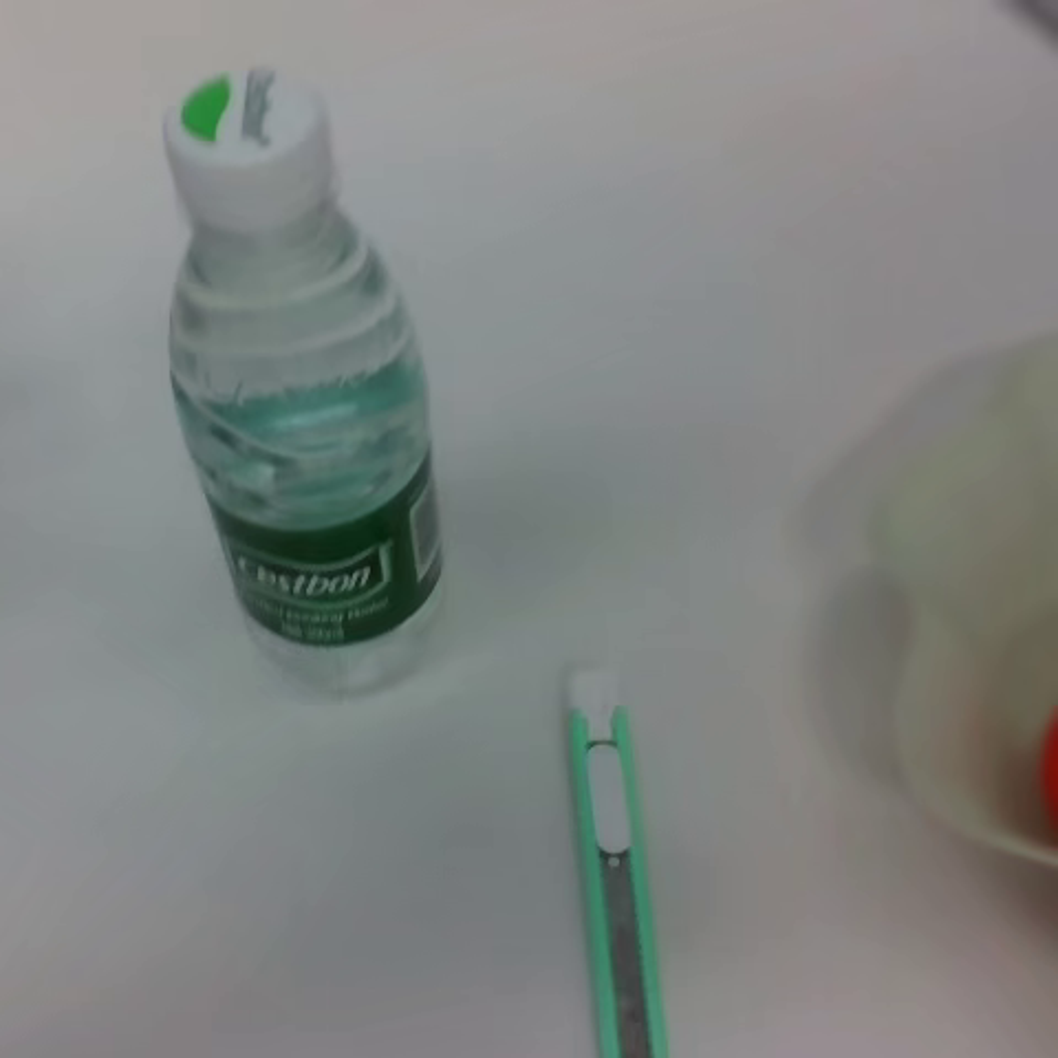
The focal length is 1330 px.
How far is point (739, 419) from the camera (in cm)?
41.8
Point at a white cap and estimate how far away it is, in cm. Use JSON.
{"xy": [247, 137], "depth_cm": 24.2}
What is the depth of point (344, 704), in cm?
37.1
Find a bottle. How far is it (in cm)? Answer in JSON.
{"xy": [296, 358], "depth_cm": 27.3}
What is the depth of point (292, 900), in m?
0.34
